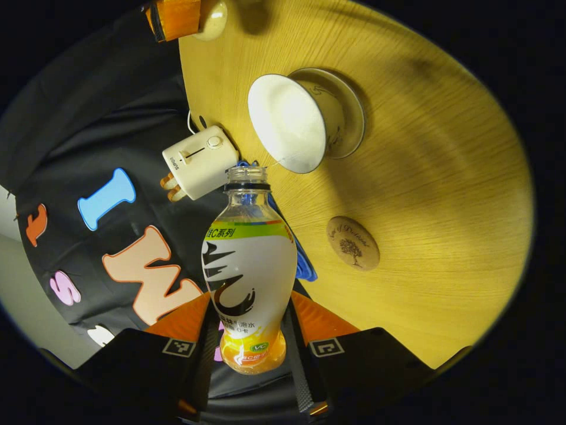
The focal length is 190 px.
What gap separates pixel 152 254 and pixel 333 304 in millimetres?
628

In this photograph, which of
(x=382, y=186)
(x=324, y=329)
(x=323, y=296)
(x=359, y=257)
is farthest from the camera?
(x=323, y=296)

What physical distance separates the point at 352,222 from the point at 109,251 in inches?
31.02

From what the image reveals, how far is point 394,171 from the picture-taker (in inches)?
5.58

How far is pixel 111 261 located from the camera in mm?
462

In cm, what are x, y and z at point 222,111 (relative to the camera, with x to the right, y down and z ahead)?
(-12.2, -25.4, 34.3)

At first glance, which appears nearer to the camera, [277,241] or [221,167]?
[277,241]

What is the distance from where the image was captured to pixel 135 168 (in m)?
0.544

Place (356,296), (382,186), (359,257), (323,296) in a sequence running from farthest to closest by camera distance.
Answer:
(323,296), (356,296), (359,257), (382,186)

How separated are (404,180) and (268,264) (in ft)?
0.447

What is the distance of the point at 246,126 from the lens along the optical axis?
0.310 m

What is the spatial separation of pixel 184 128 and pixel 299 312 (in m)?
0.786

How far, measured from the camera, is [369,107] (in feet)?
0.392

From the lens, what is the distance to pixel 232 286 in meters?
0.088

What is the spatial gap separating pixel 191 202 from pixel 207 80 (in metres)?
0.465

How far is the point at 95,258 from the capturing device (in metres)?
0.438

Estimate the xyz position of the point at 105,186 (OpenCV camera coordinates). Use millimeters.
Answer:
(-692, -127, 494)

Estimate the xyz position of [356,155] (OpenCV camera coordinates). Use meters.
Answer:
(0.073, -0.062, 0.167)

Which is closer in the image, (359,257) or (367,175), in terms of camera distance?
(367,175)

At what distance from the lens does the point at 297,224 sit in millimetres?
386

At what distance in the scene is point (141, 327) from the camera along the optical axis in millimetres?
433

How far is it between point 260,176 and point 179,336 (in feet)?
0.363

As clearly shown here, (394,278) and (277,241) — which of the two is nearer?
(277,241)
